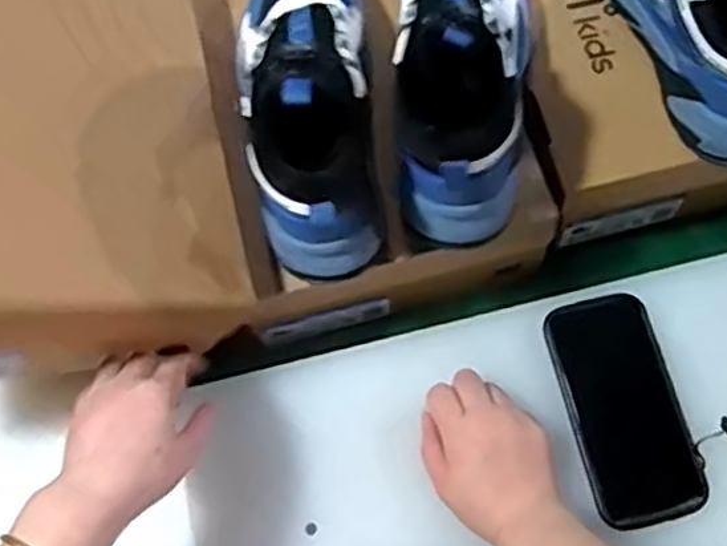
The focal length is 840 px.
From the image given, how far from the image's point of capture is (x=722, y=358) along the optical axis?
0.630 m

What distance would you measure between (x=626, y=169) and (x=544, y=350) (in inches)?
5.95

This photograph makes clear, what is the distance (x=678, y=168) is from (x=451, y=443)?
26.9cm

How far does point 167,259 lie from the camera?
556 millimetres

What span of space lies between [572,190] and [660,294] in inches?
4.31

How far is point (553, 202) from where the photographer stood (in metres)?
0.620

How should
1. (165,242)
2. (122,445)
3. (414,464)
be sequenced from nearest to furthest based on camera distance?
(122,445)
(165,242)
(414,464)

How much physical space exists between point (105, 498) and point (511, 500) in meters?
0.257

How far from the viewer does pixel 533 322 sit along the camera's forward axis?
648mm

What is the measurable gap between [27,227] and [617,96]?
435 mm

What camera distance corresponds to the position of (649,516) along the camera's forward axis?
0.585 m

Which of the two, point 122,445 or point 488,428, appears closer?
point 122,445

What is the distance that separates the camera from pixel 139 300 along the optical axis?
0.538 meters

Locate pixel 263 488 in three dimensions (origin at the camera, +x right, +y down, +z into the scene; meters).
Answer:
(-0.073, 0.159, 0.633)

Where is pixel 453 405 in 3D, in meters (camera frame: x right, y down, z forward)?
(0.065, 0.095, 0.603)

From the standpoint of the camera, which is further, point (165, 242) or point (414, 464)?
point (414, 464)

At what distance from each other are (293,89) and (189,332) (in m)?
0.192

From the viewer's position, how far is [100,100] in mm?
568

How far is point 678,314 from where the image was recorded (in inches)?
25.21

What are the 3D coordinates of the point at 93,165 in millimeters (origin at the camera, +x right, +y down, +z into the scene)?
(-172, -69, 549)

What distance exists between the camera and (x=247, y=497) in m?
0.632

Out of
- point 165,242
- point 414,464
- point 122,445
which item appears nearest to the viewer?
point 122,445
